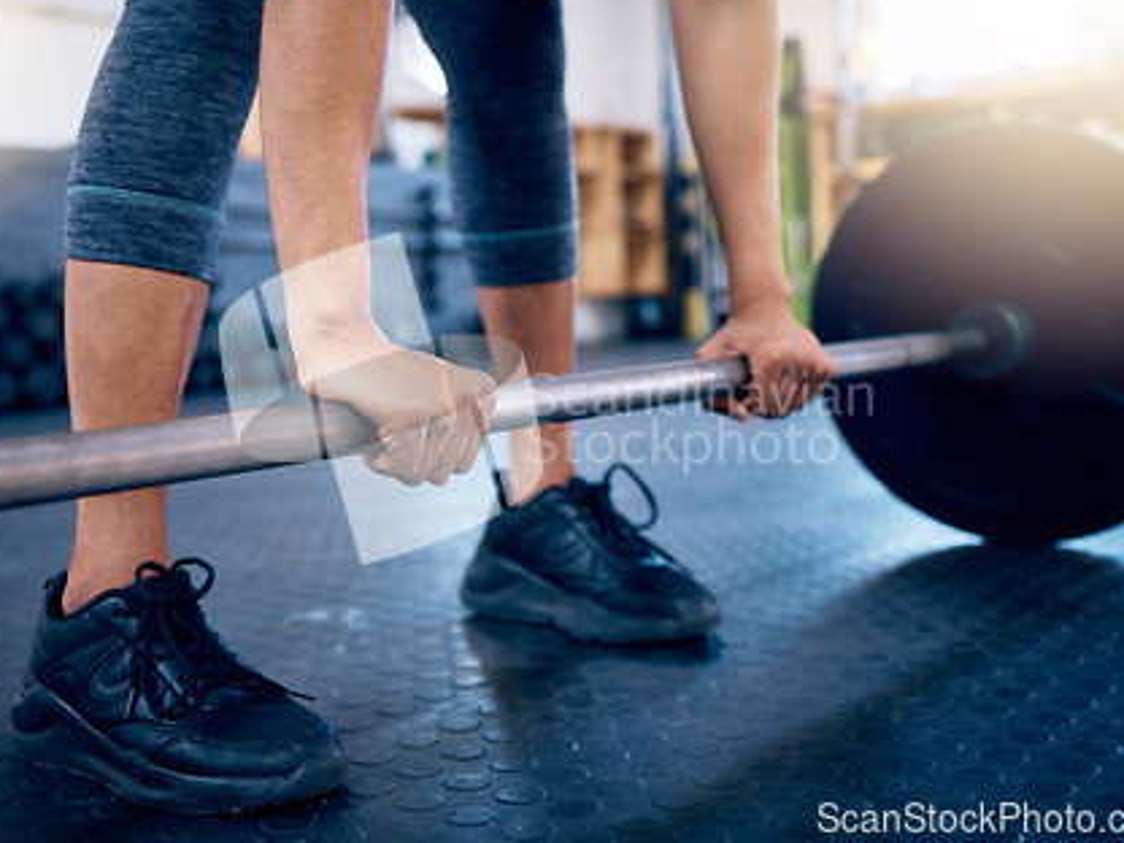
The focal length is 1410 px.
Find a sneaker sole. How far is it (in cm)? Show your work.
Position in the image: (152, 779)
Endpoints: (12, 736), (336, 787)
Size in the image = √((336 - 12)² + (787 - 736)²) = 328 px
Real size ≈ 22.2 cm
Depth = focal length × real size / size in the image = 1410 × 22.2 / 328 = 95.4 cm
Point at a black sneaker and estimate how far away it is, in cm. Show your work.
Position in the image: (166, 703)
Endpoints: (33, 644), (339, 784)
Size in the image = √((339 - 33)² + (784 - 644)²) = 337 px
Real size ≈ 23.3 cm
Depth = focal length × real size / size in the image = 1410 × 23.3 / 337 = 97.5 cm
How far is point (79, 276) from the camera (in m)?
1.010
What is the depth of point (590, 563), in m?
1.261
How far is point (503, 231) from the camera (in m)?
1.359
